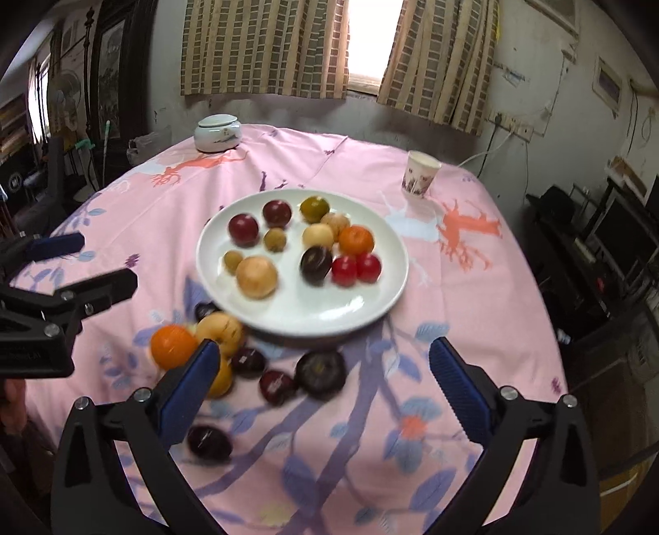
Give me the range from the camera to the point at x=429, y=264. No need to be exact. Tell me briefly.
The point at x=429, y=264 sits about 34 cm away.
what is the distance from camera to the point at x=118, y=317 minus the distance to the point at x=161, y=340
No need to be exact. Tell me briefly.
The point at x=118, y=317 sits 4 cm further back.
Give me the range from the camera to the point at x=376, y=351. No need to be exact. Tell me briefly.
24 cm from the camera.
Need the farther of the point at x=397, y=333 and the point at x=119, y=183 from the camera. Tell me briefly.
That would be the point at x=119, y=183.
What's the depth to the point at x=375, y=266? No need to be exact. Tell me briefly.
That's 29 cm.
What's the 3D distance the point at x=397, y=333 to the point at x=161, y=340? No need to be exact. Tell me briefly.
About 23 cm apart.
